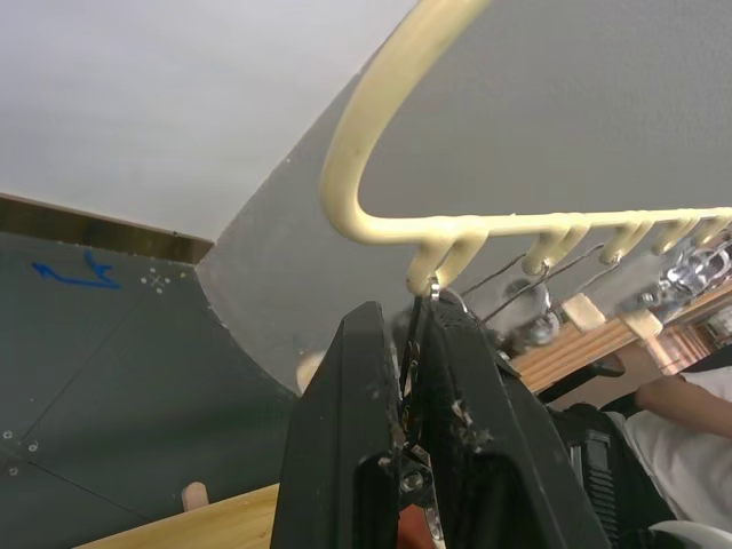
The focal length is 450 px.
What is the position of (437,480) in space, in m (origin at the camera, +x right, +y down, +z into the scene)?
(0.013, 0.033, 0.071)

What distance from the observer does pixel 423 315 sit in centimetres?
8.4

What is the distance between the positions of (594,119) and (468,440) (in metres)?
0.64

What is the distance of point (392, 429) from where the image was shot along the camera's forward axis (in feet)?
0.20

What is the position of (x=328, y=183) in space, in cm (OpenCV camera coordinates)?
(-0.5, -1.5, 7.7)

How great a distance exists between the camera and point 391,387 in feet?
0.23

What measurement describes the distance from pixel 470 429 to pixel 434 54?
0.168 ft

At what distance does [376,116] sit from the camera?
6.4 cm

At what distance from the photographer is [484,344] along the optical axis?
7.5 centimetres

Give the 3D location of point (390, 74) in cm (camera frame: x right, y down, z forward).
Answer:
(0.5, -2.7, 6.1)

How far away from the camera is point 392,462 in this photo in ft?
0.19

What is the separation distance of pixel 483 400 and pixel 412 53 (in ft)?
0.16

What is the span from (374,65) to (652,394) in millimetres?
1057

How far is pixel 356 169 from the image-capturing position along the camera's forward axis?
0.07 m

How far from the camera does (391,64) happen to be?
61mm

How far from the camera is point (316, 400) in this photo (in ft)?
0.23
